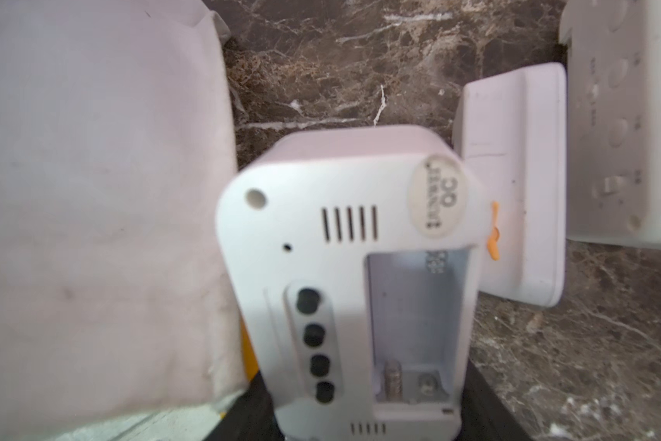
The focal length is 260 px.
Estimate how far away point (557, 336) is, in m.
0.155
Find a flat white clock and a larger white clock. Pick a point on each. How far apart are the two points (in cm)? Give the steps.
Flat white clock: pixel (517, 169), depth ≈ 11.0 cm
Larger white clock: pixel (658, 117), depth ≈ 9.7 cm
Offset in the image plane ≈ 4.8 cm
Depth offset = 11.0 - 9.7 = 1.3 cm
Distance = sqrt(offset in the image plane^2 + depth offset^2) = sqrt(4.8^2 + 1.3^2) = 5.0 cm
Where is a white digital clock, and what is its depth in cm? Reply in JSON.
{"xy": [344, 234], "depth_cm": 5.2}
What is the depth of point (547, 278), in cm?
10.1
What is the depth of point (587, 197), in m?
0.129
